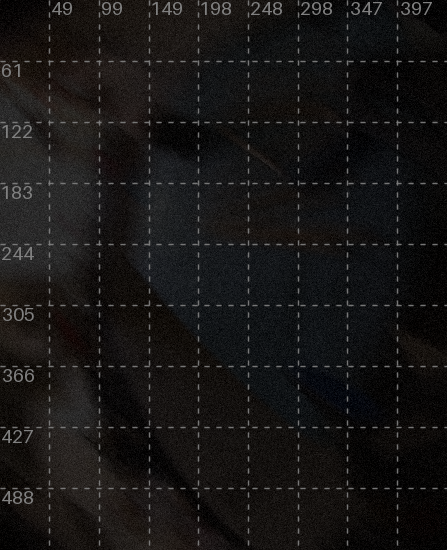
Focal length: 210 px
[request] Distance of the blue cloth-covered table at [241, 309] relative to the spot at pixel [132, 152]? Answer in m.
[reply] 1.536 m
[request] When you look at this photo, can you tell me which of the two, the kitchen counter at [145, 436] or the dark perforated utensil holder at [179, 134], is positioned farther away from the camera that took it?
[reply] The kitchen counter
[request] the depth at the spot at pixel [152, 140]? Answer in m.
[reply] 0.268 m
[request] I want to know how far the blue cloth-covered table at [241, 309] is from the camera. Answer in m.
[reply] 0.256 m
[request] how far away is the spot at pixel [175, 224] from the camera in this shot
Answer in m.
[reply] 0.410 m
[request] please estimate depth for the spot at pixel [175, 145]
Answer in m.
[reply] 0.293 m
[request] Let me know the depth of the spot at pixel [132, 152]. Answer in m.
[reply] 1.230 m
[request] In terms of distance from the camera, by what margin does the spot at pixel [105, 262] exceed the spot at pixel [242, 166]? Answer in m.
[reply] 1.127 m
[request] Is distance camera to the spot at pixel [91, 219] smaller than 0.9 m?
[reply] No
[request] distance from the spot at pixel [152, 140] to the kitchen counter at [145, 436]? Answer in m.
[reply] 0.932 m
